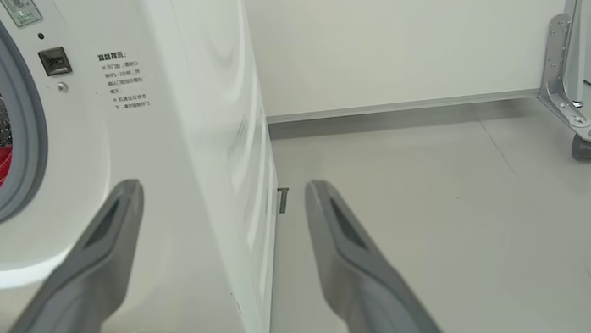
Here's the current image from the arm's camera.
Find how much deeper the point at 203,263 is than the point at 91,13 in this image. Reply in plain English.
=> From the viewpoint, the point at 203,263 is farther than the point at 91,13 by approximately 12.7 cm.
Please determine whether the point at 498,29 is closer to the camera than the point at 183,1. Reply YES or NO.
=> NO
Distance of the point at 199,208 from the lens? Reply in plain English.
=> Judging by eye, the point at 199,208 is 35.0 cm from the camera.
What's the distance from my viewpoint to the point at 417,278? Reply in plain English.
=> In this image, the depth of the point at 417,278 is roughly 66.6 cm.
Compute the depth of the point at 505,75 in camera coordinates. Reply in plain English.
=> Relative to the camera, the point at 505,75 sits at a depth of 94.6 cm.
how far apart the point at 498,29 and the point at 183,1
Reply in plain English.
=> In the real scene, the point at 498,29 and the point at 183,1 are separated by 74.2 cm, point to point.
what's the real distance the point at 203,263 to the point at 417,278
Reply in plain English.
=> The direct distance between the point at 203,263 and the point at 417,278 works out to 39.4 cm.
